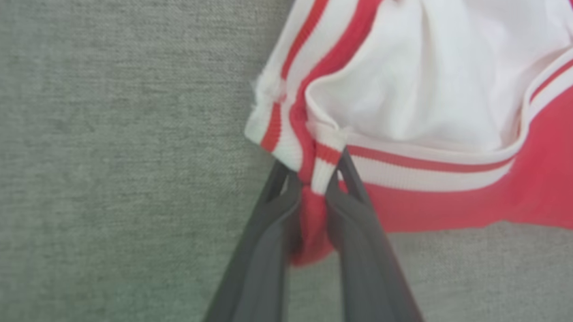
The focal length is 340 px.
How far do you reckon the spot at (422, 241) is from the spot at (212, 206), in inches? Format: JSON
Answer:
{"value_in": 3.3}
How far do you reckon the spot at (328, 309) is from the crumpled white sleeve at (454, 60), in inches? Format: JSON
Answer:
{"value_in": 3.9}
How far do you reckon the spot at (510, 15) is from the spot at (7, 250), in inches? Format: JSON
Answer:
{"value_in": 7.0}
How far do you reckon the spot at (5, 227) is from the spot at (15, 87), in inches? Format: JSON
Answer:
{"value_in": 1.7}
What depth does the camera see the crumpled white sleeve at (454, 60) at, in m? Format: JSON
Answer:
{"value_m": 0.088}
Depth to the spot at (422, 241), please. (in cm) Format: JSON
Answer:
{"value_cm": 13.7}
